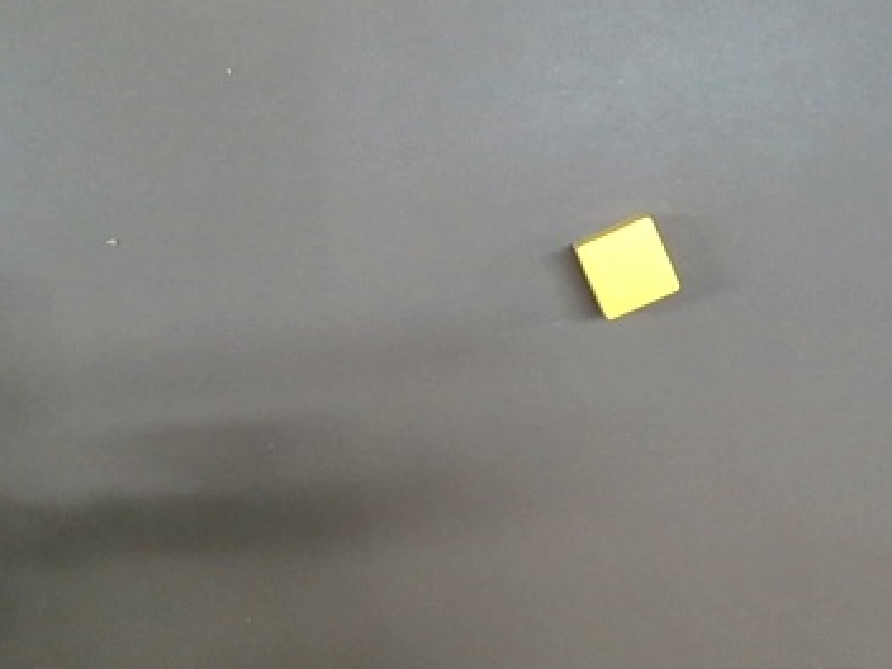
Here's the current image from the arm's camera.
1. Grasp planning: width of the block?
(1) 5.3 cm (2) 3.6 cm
(1)
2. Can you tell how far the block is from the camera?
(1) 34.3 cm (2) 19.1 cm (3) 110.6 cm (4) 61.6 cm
(4)
